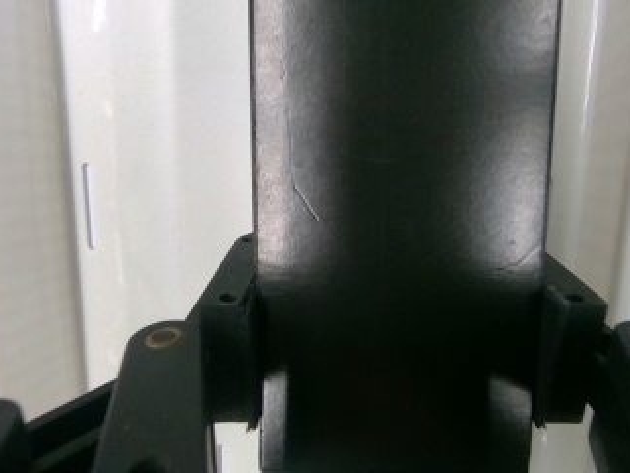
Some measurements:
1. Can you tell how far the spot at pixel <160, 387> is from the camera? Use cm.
Maybe 5.9 cm.
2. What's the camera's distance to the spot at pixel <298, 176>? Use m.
Roughly 0.075 m.
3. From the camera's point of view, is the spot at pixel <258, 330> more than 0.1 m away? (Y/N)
N.
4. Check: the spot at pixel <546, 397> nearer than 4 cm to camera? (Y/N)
N.
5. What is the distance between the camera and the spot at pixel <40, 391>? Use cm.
Maybe 17.3 cm.
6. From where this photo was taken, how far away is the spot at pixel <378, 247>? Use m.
Approximately 0.075 m.
